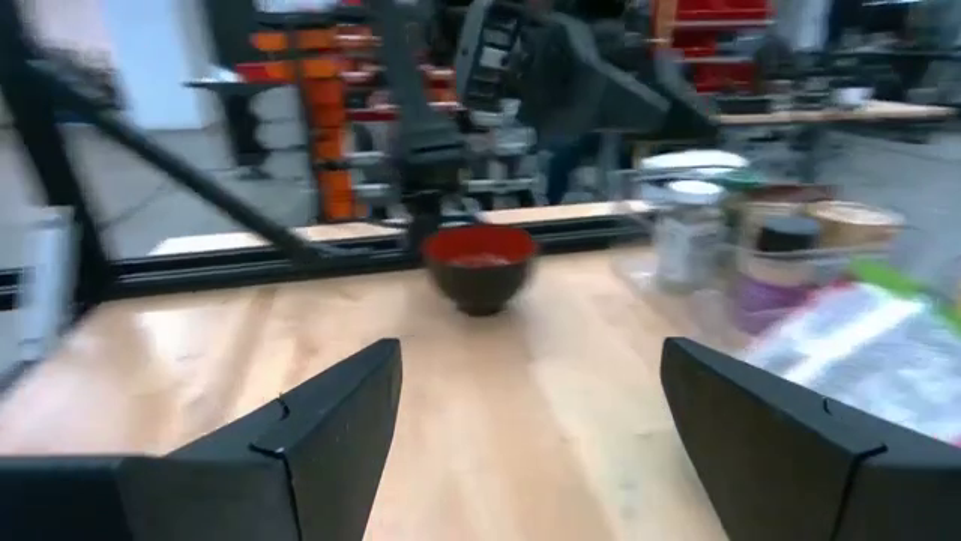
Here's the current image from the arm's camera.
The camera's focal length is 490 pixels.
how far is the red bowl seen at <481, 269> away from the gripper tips about 32.6cm
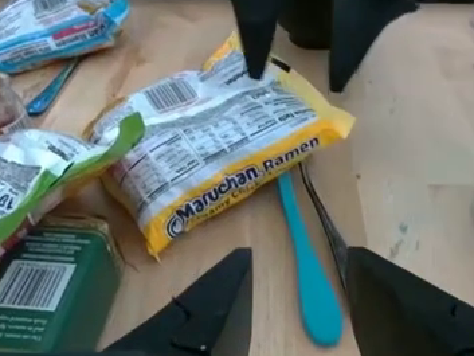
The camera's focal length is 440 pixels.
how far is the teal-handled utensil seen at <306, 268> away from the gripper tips about 12.3cm
